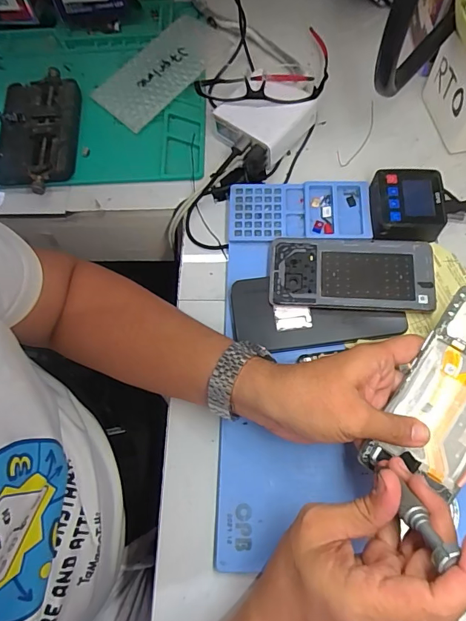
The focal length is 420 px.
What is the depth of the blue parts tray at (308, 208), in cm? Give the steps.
Edge pixels: (227, 214), (369, 210)
True span ~ 15.2 cm
Span in the image = sqrt((369 - 227)**2 + (214 - 210)**2) = 142 px
Depth = focal length * true span / span in the image = 420 * 15.2 / 142 = 45.0 cm
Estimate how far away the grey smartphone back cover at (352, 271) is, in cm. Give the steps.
Edge pixels: (268, 272), (434, 277)
True span ~ 16.4 cm
Span in the image = sqrt((434 - 268)**2 + (277 - 272)**2) = 166 px
Depth = focal length * true span / span in the image = 420 * 16.4 / 166 = 41.5 cm
